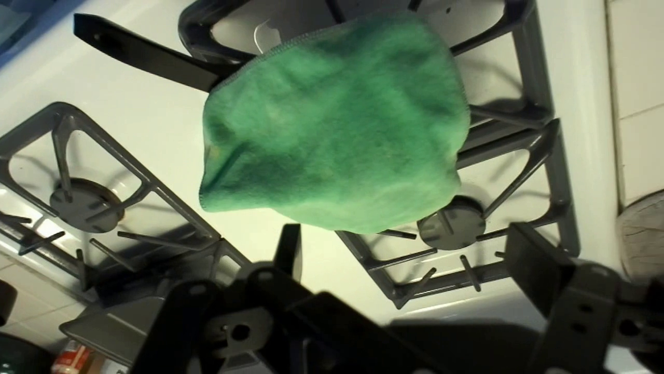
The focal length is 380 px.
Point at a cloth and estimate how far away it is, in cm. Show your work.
Location: (337, 130)
Edges: (202, 113), (469, 126)
Size in pixels = √((469 - 202)² + (126 - 113)²) = 267 px
True size ≈ 17.5 cm
Depth = focal length × true size / size in pixels = 380 × 17.5 / 267 = 24.9 cm
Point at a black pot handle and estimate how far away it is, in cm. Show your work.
Location: (146, 56)
Edges: (146, 71), (156, 43)
Size in pixels = √((156 - 146)² + (71 - 43)²) = 30 px
True size ≈ 2.1 cm
Depth = focal length × true size / size in pixels = 380 × 2.1 / 30 = 26.6 cm
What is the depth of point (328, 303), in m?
0.094
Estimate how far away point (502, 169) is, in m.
0.427
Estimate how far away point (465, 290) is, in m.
0.539
